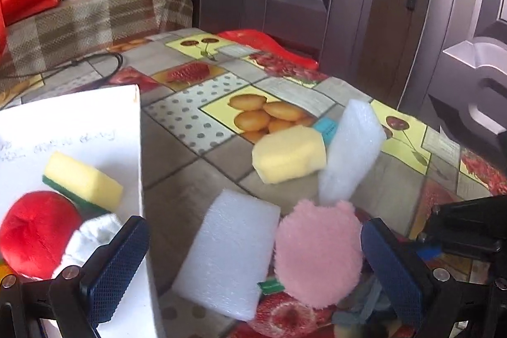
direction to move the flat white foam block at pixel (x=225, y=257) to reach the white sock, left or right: left
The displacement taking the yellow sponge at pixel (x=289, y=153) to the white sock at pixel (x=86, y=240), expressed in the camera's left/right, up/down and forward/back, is 0.123 m to the left, 0.049 m down and 0.088 m back.
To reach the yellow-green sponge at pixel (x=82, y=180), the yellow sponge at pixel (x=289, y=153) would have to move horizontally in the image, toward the left.
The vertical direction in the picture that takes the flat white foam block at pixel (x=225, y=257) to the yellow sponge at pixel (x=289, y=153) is up.
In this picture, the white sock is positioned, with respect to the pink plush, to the left.
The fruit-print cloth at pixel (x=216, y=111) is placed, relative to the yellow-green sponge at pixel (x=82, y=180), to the right in this shot.
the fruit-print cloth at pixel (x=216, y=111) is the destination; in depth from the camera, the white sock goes farther
